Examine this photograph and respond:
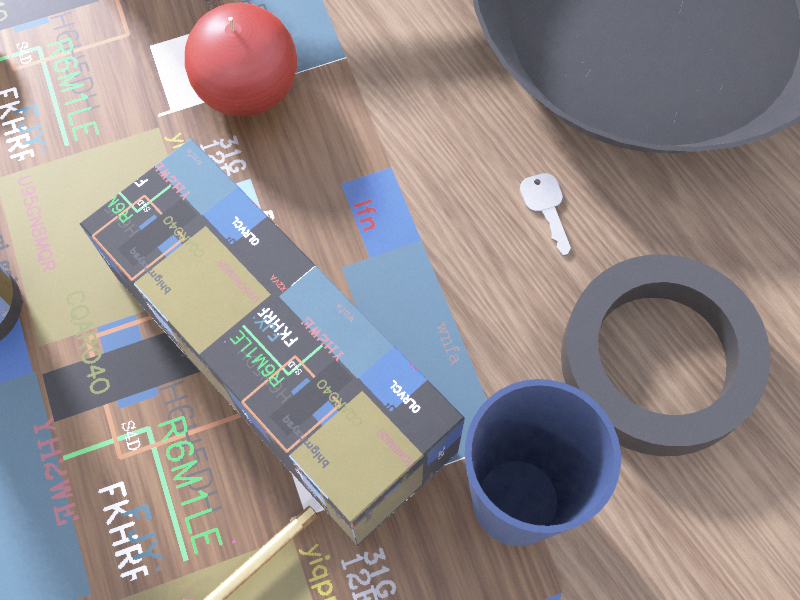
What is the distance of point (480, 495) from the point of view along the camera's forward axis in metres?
0.446

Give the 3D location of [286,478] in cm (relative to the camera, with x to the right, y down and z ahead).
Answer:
(-6.1, 9.7, 56.3)

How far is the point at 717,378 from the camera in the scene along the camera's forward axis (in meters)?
0.583

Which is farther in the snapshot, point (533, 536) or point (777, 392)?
point (777, 392)

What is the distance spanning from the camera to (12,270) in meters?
0.609

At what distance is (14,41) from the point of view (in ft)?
2.185

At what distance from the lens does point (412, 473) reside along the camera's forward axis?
0.505 meters

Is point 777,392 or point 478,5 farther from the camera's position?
point 478,5

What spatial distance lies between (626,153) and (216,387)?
11.13 inches

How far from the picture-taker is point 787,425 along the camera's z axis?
1.879 ft

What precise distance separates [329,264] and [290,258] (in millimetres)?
83

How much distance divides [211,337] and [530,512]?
191mm

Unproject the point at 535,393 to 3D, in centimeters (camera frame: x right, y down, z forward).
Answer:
(6.1, 4.2, 47.2)

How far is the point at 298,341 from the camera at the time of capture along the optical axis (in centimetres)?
51.1

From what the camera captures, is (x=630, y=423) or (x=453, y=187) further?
(x=453, y=187)

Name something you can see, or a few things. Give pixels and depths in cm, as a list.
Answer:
- box (277, 339): 51.1 cm

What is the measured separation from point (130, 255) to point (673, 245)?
12.18 inches

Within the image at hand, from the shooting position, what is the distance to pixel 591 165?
24.86 inches
